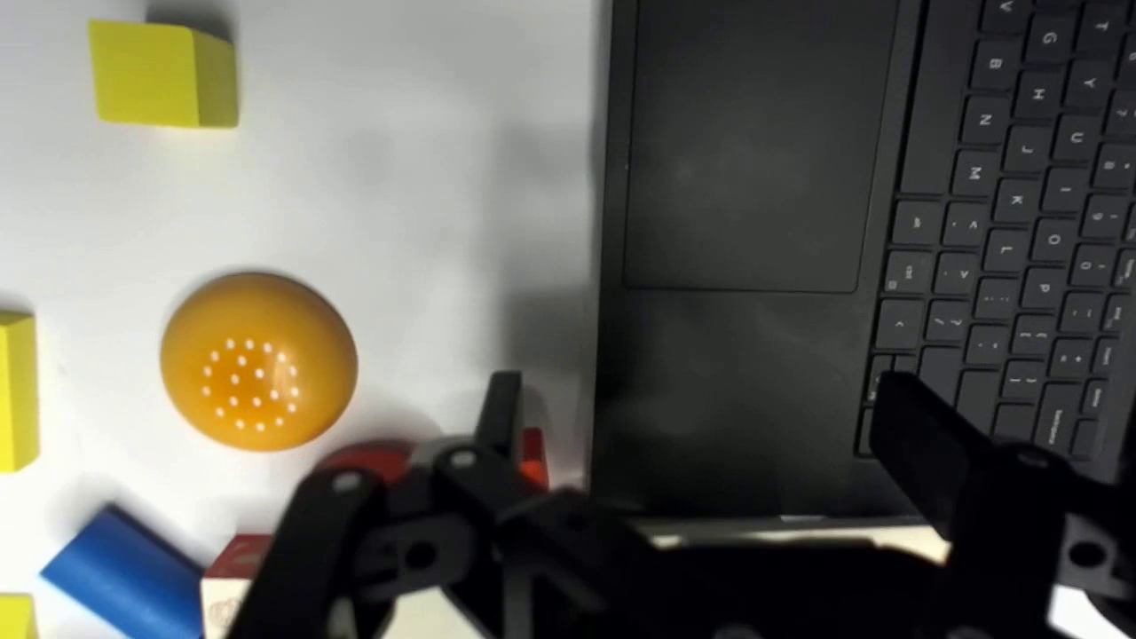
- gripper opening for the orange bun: 7.0 cm
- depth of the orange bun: 23.4 cm
